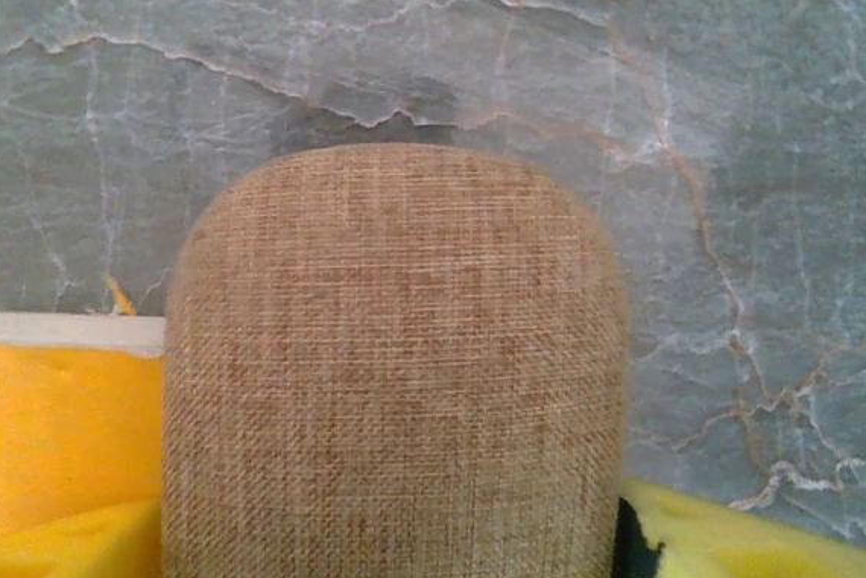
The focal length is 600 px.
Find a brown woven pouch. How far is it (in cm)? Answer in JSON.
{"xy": [395, 411], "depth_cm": 7.0}
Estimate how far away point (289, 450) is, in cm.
7.0
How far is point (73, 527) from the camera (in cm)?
7.9
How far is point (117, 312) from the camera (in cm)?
10.0
